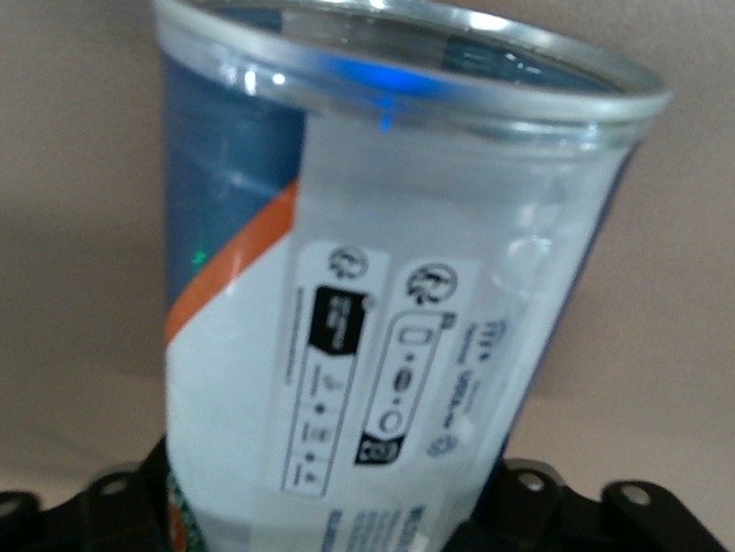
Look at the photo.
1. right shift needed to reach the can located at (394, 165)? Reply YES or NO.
YES
